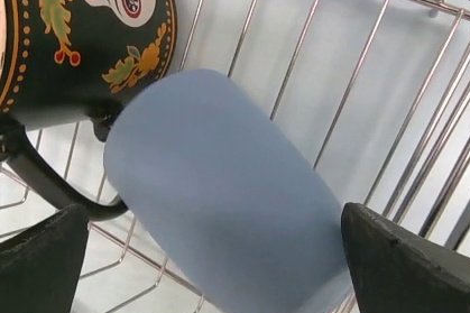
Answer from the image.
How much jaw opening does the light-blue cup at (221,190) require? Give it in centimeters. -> The width of the light-blue cup at (221,190) is 7.3 centimeters.
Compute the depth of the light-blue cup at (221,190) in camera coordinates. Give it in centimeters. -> The range from the camera to the light-blue cup at (221,190) is 17.9 centimeters.
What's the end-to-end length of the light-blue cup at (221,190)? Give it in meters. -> The span of the light-blue cup at (221,190) along its longest direction is 0.119 meters.
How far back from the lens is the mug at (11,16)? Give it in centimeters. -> In this image, the depth of the mug at (11,16) is roughly 14.5 centimeters.
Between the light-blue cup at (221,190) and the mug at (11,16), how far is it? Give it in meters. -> Between the mug at (11,16) and the light-blue cup at (221,190), the distance is 0.098 meters.
